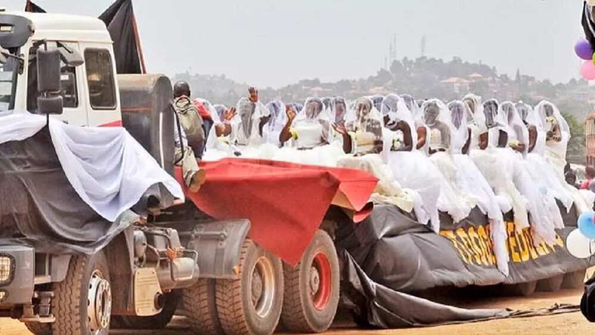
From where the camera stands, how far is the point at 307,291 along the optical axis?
16.4 metres

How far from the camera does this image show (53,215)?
1194 cm

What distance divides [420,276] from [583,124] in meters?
10.5

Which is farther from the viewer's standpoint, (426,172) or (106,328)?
(426,172)

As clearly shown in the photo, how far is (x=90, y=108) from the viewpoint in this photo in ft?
43.2

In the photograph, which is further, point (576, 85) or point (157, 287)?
point (576, 85)

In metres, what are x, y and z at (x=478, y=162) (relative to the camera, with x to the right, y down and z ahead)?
(2.47, -0.07, 21.53)

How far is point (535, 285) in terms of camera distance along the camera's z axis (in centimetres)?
2236

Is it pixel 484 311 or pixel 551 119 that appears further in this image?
pixel 551 119

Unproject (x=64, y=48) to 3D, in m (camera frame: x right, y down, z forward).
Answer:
(-1.87, -0.95, 12.62)

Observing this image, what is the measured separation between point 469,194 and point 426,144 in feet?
2.90

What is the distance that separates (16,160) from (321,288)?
5.82 meters

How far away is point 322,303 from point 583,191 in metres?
7.39

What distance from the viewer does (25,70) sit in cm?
1249

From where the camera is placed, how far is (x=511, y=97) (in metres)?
28.7

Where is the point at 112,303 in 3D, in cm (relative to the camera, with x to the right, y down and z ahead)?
(-156, 115, 1327)

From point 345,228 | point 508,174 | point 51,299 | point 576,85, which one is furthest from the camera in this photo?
point 576,85

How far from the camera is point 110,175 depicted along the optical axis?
41.6ft

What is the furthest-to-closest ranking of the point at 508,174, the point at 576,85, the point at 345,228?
the point at 576,85 → the point at 508,174 → the point at 345,228

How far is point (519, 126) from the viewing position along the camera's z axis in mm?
22734

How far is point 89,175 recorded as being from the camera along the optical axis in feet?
40.5

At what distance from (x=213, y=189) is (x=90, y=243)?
355cm

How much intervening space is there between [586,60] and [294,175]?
16.3 feet
